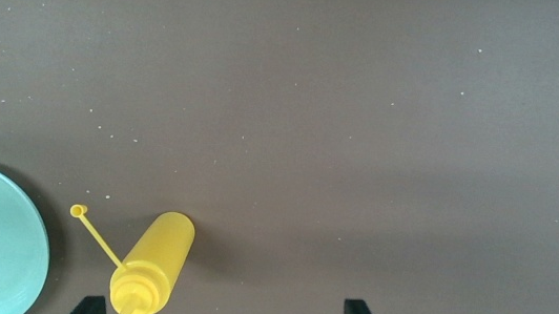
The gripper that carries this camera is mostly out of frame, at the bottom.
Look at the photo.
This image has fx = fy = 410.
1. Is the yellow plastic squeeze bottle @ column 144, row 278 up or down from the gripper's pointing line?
Down
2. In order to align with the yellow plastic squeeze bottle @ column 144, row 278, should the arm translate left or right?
Left
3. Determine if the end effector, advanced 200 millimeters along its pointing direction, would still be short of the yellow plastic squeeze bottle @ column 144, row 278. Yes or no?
No
